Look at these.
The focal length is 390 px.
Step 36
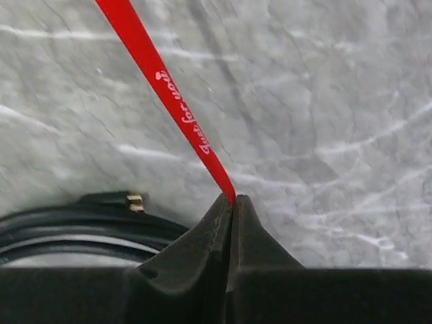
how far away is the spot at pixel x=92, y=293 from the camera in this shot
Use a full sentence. Relative to the camera, the spot at pixel x=92, y=293 sits at a depth of 1.3 inches.
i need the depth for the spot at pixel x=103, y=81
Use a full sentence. The camera sees the spot at pixel x=103, y=81 at a depth of 5.5 inches.
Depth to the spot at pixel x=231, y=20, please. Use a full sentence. From the look of it, the spot at pixel x=231, y=20 is 5.1 inches from the camera.
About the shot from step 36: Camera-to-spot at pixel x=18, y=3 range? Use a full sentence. Along the camera's viewing axis, the spot at pixel x=18, y=3 is 4.8 inches out.
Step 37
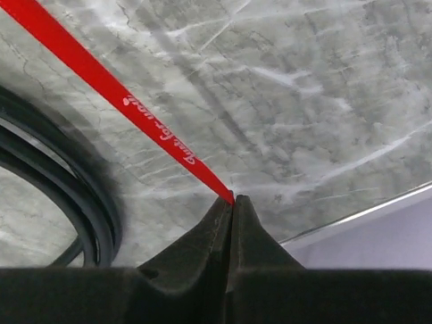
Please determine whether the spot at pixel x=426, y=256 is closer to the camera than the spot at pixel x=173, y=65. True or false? false
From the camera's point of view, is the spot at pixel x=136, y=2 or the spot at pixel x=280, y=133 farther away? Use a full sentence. Checking the spot at pixel x=280, y=133 against the spot at pixel x=136, y=2, the farther from the camera turns out to be the spot at pixel x=280, y=133.
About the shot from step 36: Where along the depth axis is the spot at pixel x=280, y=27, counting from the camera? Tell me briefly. The spot at pixel x=280, y=27 sits 5.2 inches from the camera.
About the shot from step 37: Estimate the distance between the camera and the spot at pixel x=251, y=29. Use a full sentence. The camera sees the spot at pixel x=251, y=29 at a depth of 4.7 inches.
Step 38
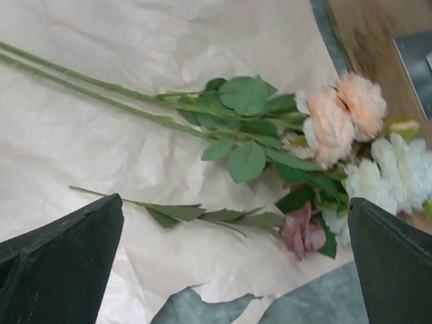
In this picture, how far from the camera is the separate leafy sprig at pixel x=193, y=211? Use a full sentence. The distance from the camera to the separate leafy sprig at pixel x=193, y=211 comes out to 13.6 inches.
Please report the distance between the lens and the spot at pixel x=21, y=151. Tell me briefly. The spot at pixel x=21, y=151 sits 13.7 inches from the camera.
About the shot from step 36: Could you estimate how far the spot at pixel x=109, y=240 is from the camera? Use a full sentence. The camera sees the spot at pixel x=109, y=240 at a depth of 6.6 inches.
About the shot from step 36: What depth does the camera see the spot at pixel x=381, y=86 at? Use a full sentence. Measured from the camera, the spot at pixel x=381, y=86 is 5.8 inches away.
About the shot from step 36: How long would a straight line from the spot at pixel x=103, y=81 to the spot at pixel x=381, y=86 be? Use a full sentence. A straight line from the spot at pixel x=103, y=81 to the spot at pixel x=381, y=86 would be 4.2 inches long.
